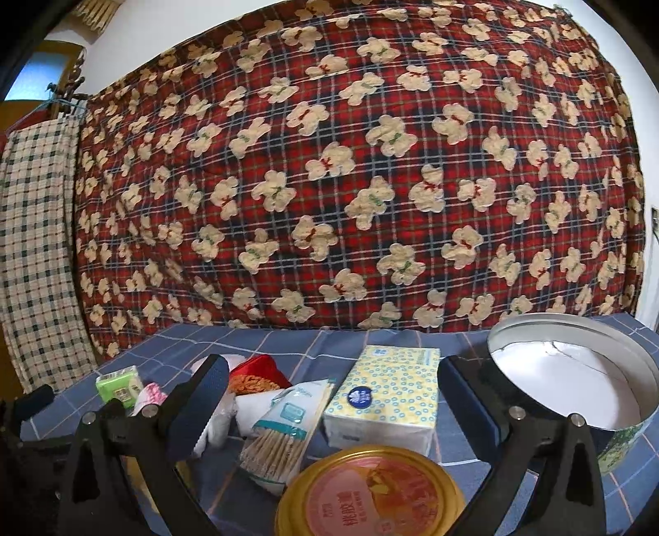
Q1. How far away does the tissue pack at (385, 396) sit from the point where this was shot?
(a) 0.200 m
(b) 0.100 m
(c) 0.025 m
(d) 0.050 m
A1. a

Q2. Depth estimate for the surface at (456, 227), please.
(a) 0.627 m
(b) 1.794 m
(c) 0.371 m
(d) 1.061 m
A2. c

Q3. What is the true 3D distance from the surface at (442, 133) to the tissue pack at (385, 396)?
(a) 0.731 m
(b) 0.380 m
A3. b

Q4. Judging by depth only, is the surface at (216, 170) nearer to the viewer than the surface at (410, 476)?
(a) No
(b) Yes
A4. a

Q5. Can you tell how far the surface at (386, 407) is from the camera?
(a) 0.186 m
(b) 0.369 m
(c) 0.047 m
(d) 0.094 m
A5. a

